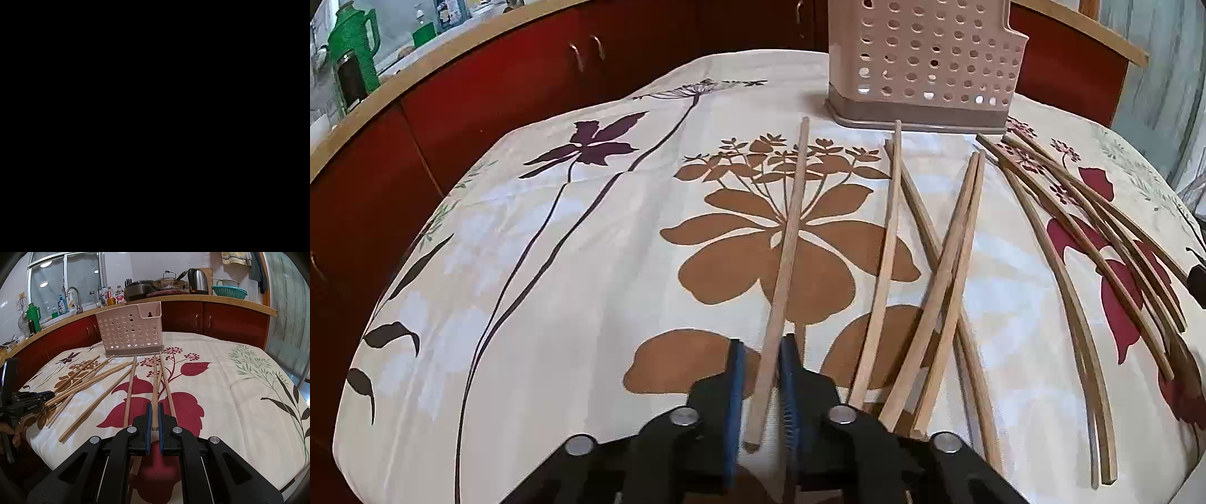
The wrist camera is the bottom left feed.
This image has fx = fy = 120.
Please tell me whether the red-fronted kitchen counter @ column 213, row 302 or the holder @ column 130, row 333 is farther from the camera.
Between the red-fronted kitchen counter @ column 213, row 302 and the holder @ column 130, row 333, the more distant from the lens is the red-fronted kitchen counter.
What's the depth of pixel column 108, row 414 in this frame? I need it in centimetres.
Pixel column 108, row 414 has a depth from the camera of 17.3 centimetres.
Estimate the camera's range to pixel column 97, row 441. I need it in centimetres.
Pixel column 97, row 441 has a depth from the camera of 6.5 centimetres.
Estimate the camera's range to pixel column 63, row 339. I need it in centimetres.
The camera sees pixel column 63, row 339 at a depth of 65.0 centimetres.
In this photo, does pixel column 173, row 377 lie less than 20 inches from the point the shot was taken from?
yes
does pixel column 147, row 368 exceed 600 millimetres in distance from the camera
no
